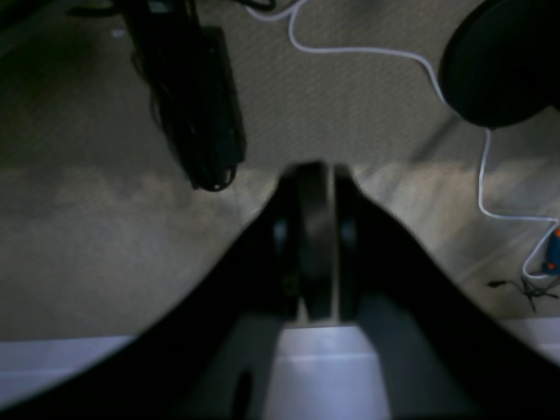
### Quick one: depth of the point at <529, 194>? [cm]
37.5 cm

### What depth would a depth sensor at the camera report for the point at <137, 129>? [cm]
33.3 cm

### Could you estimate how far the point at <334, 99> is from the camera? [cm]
31.4 cm

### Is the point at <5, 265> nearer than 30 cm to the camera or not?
no

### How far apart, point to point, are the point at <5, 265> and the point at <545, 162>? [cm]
58.5 cm

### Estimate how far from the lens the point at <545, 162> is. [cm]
35.0 cm

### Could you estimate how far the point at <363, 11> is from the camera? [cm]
27.0 cm

